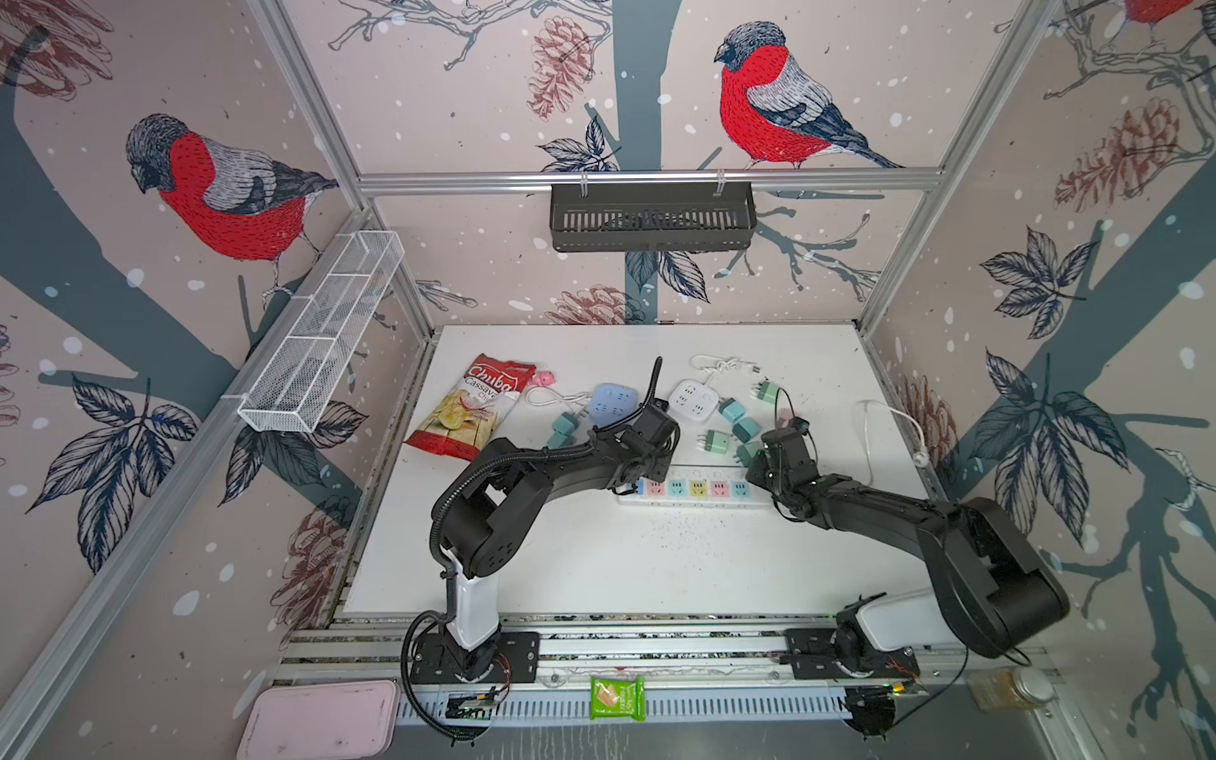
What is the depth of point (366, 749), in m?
0.654
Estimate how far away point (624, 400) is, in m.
1.057
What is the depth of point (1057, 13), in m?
0.713
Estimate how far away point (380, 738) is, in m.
0.664
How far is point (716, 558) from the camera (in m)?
0.854
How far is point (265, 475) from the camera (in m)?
0.737
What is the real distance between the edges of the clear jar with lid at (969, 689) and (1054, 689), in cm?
10.5
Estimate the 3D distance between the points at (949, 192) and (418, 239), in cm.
115.7
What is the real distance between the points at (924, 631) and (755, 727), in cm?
31.9
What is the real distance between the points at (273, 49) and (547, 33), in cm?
44.5
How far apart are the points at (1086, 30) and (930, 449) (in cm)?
75.3
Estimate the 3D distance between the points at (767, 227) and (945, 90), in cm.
38.3
